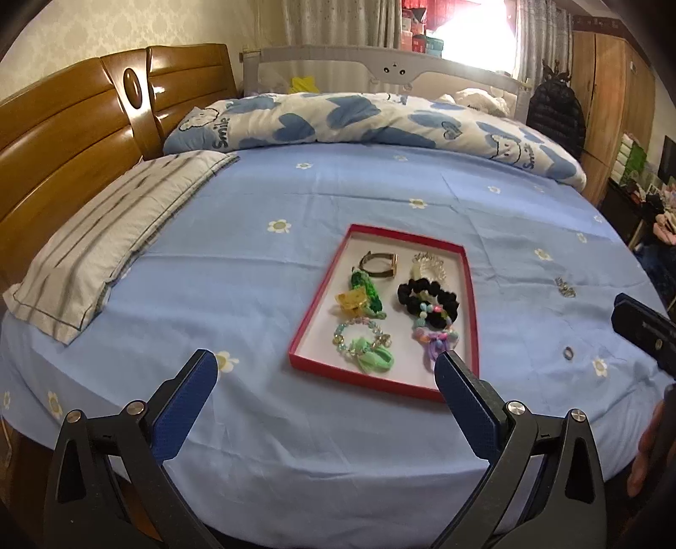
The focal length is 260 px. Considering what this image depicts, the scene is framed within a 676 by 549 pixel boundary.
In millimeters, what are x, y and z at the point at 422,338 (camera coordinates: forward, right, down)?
(306, 120, 75)

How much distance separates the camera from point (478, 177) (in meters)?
0.717

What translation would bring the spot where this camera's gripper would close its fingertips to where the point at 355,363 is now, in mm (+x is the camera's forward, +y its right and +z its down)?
(157, 34, 63)

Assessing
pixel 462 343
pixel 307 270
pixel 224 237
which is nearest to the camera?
pixel 462 343

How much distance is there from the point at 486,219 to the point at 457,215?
0.080m

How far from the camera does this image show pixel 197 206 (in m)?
0.570

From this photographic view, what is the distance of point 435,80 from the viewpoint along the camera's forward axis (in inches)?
46.20

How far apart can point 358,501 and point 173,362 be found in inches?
10.22

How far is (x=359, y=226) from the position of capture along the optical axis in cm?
46.5

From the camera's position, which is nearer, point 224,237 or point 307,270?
point 307,270

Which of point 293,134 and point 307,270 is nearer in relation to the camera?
point 307,270

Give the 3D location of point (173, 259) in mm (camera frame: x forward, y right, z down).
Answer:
(426, -286, -36)

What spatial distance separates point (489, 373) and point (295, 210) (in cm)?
46.3

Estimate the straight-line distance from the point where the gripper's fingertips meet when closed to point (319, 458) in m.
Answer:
0.154

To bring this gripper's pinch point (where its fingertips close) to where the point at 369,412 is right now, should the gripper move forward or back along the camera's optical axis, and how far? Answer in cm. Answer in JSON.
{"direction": "forward", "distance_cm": 11.1}

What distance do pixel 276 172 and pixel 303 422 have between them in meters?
0.645

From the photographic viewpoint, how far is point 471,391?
0.251 ft

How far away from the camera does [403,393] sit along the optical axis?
24.9 cm

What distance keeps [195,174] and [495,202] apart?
2.785ft

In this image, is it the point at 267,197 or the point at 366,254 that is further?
the point at 267,197

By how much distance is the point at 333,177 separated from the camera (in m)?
0.654

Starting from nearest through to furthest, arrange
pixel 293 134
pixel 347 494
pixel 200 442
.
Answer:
pixel 347 494 < pixel 200 442 < pixel 293 134

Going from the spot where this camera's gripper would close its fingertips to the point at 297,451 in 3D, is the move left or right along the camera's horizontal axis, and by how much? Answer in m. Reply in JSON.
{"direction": "left", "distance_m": 0.028}

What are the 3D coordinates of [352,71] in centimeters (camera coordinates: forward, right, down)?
(122.9, 16.2, -127.7)

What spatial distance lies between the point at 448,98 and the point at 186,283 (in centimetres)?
187.9

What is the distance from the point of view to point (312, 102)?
0.821 metres

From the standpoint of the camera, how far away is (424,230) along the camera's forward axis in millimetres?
489
